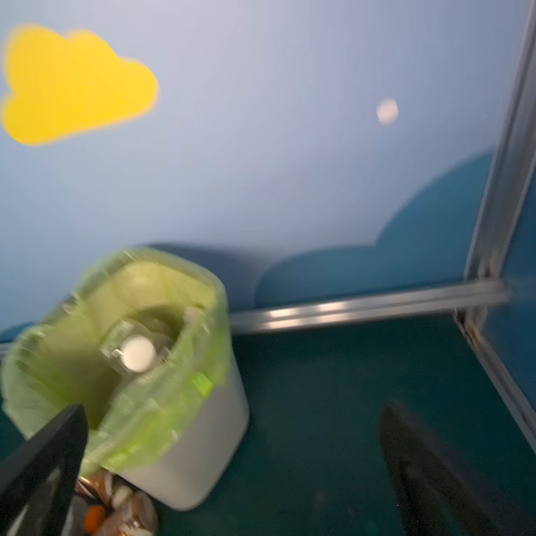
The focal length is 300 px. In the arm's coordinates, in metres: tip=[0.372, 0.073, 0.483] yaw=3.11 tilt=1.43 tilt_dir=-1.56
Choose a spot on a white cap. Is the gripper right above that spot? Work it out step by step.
White cap: pixel (139, 356)
Where the gripper would land: below the image
Error right in the image ≈ -0.182 m
Error up in the image ≈ 0.212 m
Image right, in the arm's axes = (cos(yaw), sin(yaw)) = (cos(3.11), sin(3.11)) = (-1.000, 0.032)
Image up, in the arm's axes = (-sin(yaw), cos(yaw)) = (-0.032, -1.000)
Move = error right × image right + error up × image up = -0.182 × (-1.000, 0.032) + 0.212 × (-0.032, -1.000) = (0.175, -0.218) m
Goal = tip + move = (0.372, 0.073) + (0.175, -0.218) = (0.547, -0.145) m
Length of the move = √(0.175² + (-0.218)²) = 0.280 m
Lined up (within 0.02 m)? 0.280 ≥ 0.02, so no
